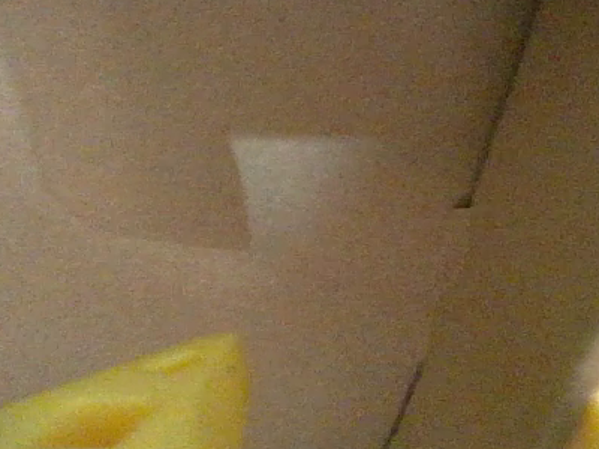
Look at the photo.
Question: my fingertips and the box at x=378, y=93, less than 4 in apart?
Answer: yes

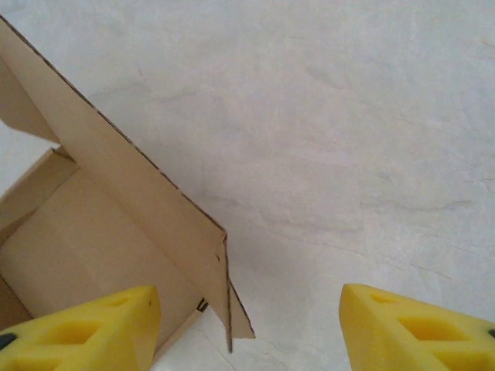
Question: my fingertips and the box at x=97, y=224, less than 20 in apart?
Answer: yes

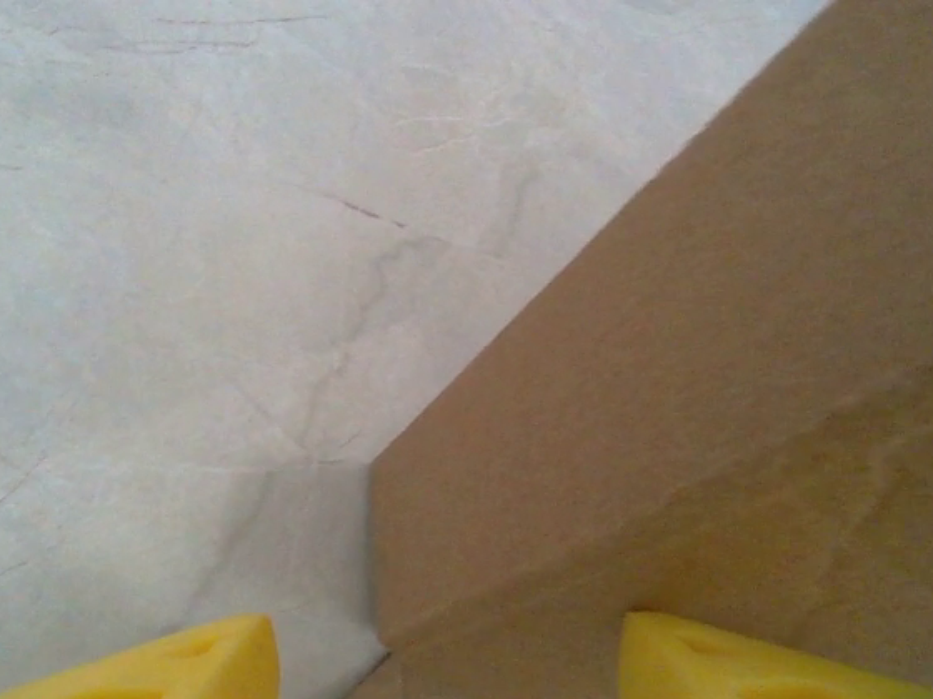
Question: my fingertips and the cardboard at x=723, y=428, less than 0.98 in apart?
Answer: no

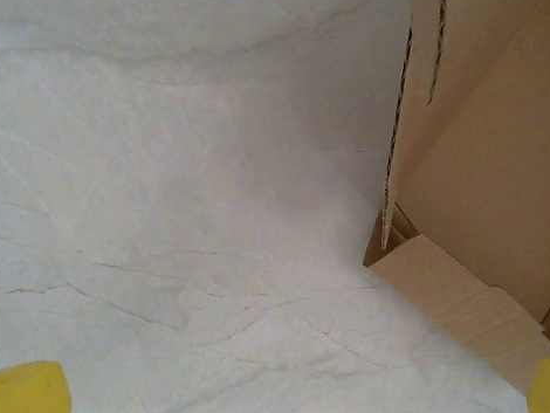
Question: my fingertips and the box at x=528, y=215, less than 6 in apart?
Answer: no

